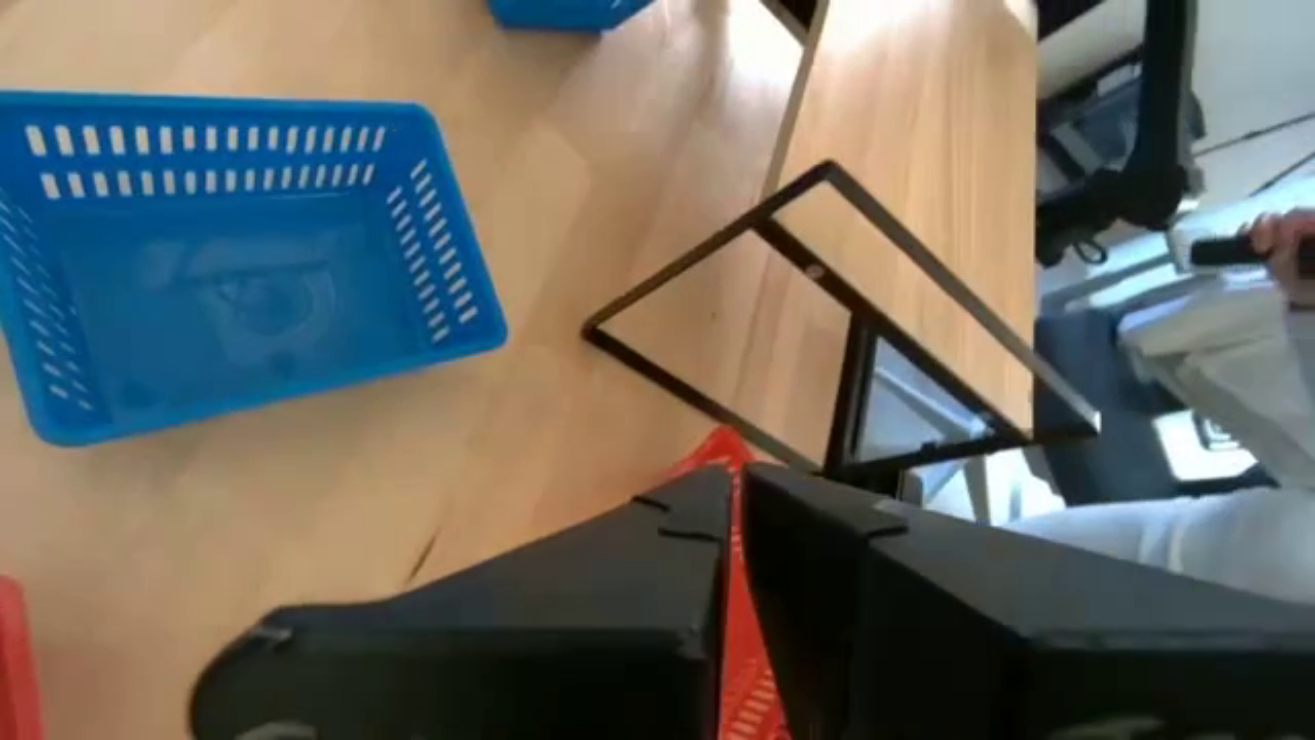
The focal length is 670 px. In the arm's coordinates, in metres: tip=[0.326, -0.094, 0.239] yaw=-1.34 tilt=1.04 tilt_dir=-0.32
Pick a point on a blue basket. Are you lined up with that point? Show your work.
Blue basket: pixel (243, 270)
Going straight down, the gripper lands at: (321, 624)
Gap right in the picture: about -0.063 m
Gap up in the picture: about 0.133 m
Picture right, in the arm's axes = (cos(yaw), sin(yaw)) = (cos(-1.34), sin(-1.34)) = (0.229, -0.973)
Picture up, in the arm's axes = (-sin(yaw), cos(yaw)) = (0.973, 0.229)
Move = gap right * picture right + gap up * picture up = -0.063 * (0.229, -0.973) + 0.133 * (0.973, 0.229) = (0.115, 0.092) m
Target = tip + move = (0.326, -0.094) + (0.115, 0.092) = (0.441, -0.002) m
Distance to move = sqrt(0.115^2 + 0.092^2) = 0.147 m
Lined up (within 0.02 m)? 0.147 >= 0.02, so no
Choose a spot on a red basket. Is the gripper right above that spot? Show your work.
Red basket: pixel (750, 701)
Going straight down, the gripper lands at: (321, 624)
Gap right in the picture: about 0.227 m
Gap up in the picture: about -0.025 m
Picture right, in the arm's axes = (cos(yaw), sin(yaw)) = (cos(-1.34), sin(-1.34)) = (0.229, -0.973)
Picture up, in the arm's axes = (-sin(yaw), cos(yaw)) = (0.973, 0.229)
Move = gap right * picture right + gap up * picture up = 0.227 * (0.229, -0.973) + (-0.025) * (0.973, 0.229) = (0.028, -0.227) m
Target = tip + move = (0.326, -0.094) + (0.028, -0.227) = (0.354, -0.321) m
Distance to move = sqrt(0.028^2 + (-0.227)^2) = 0.229 m
Lined up (within 0.02 m)? 0.229 >= 0.02, so no
